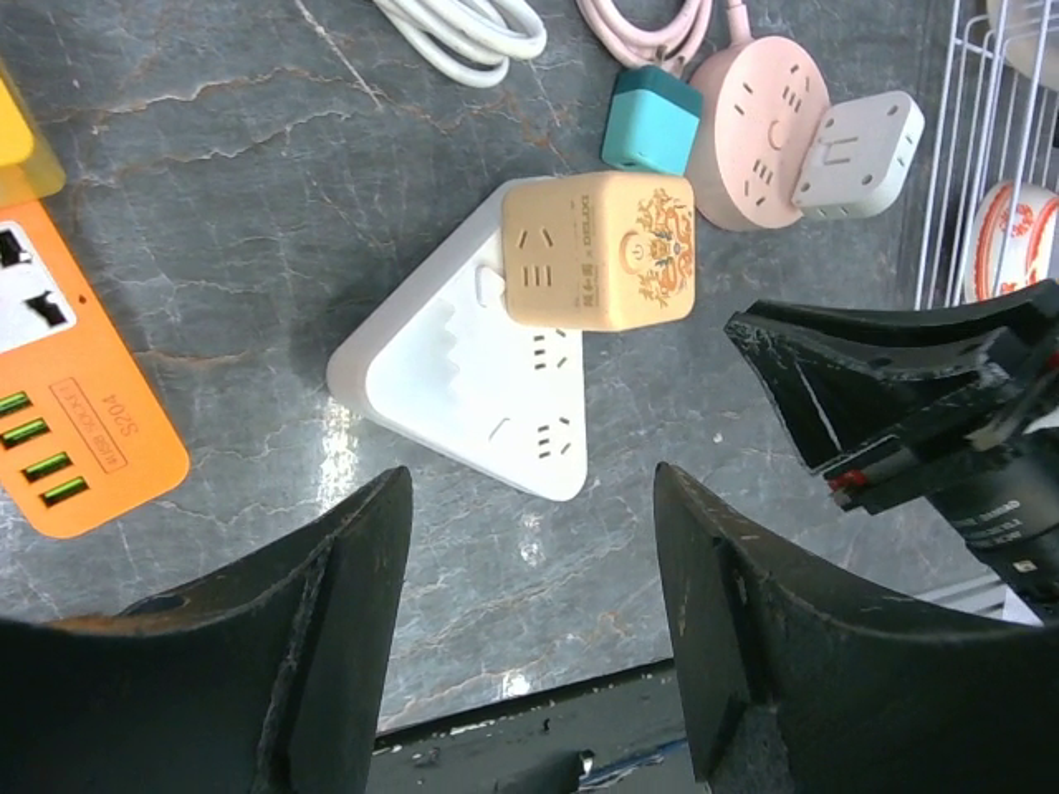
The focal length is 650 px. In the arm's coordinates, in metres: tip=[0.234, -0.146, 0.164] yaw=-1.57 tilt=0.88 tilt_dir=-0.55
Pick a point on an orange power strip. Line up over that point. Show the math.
Orange power strip: at (67, 399)
Going straight down, the gripper lands at: (377, 411)
Offset right in the image: about -0.094 m
Offset up in the image: about 0.011 m
Image right, in the arm's axes = (cos(yaw), sin(yaw)) = (cos(-1.57), sin(-1.57)) = (0.001, -1.000)
Image up, in the arm's axes = (-sin(yaw), cos(yaw)) = (1.000, 0.001)
Move = offset right * image right + offset up * image up = -0.094 * (0.001, -1.000) + 0.011 * (1.000, 0.001) = (0.011, 0.094) m
New position = tip + move = (0.234, -0.146) + (0.011, 0.094) = (0.245, -0.052) m
Distance to move = sqrt(0.011^2 + 0.094^2) = 0.095 m
Already lined up (within 0.02 m)? 0.095 >= 0.02, so no
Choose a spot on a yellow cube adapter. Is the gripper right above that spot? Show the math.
Yellow cube adapter: at (599, 252)
Going straight down, the gripper lands at: (377, 411)
Offset right in the image: about 0.066 m
Offset up in the image: about 0.057 m
Image right, in the arm's axes = (cos(yaw), sin(yaw)) = (cos(-1.57), sin(-1.57)) = (0.001, -1.000)
Image up, in the arm's axes = (-sin(yaw), cos(yaw)) = (1.000, 0.001)
Move = offset right * image right + offset up * image up = 0.066 * (0.001, -1.000) + 0.057 * (1.000, 0.001) = (0.057, -0.066) m
New position = tip + move = (0.234, -0.146) + (0.057, -0.066) = (0.291, -0.212) m
Distance to move = sqrt(0.057^2 + (-0.066)^2) = 0.087 m
Lined up (within 0.02 m)? 0.087 >= 0.02, so no
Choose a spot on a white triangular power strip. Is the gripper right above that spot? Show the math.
White triangular power strip: at (482, 389)
Going straight down, the gripper lands at: (377, 411)
Offset right in the image: about 0.047 m
Offset up in the image: about 0.004 m
Image right, in the arm's axes = (cos(yaw), sin(yaw)) = (cos(-1.57), sin(-1.57)) = (0.001, -1.000)
Image up, in the arm's axes = (-sin(yaw), cos(yaw)) = (1.000, 0.001)
Move = offset right * image right + offset up * image up = 0.047 * (0.001, -1.000) + 0.004 * (1.000, 0.001) = (0.004, -0.047) m
New position = tip + move = (0.234, -0.146) + (0.004, -0.047) = (0.238, -0.193) m
Distance to move = sqrt(0.004^2 + (-0.047)^2) = 0.047 m
Lined up (within 0.02 m)? 0.047 >= 0.02, so no
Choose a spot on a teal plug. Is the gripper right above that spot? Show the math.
Teal plug: at (654, 131)
Going straight down, the gripper lands at: (377, 411)
Offset right in the image: about 0.148 m
Offset up in the image: about 0.120 m
Image right, in the arm's axes = (cos(yaw), sin(yaw)) = (cos(-1.57), sin(-1.57)) = (0.001, -1.000)
Image up, in the arm's axes = (-sin(yaw), cos(yaw)) = (1.000, 0.001)
Move = offset right * image right + offset up * image up = 0.148 * (0.001, -1.000) + 0.120 * (1.000, 0.001) = (0.120, -0.148) m
New position = tip + move = (0.234, -0.146) + (0.120, -0.148) = (0.354, -0.294) m
Distance to move = sqrt(0.120^2 + (-0.148)^2) = 0.191 m
Lined up (within 0.02 m)? 0.191 >= 0.02, so no
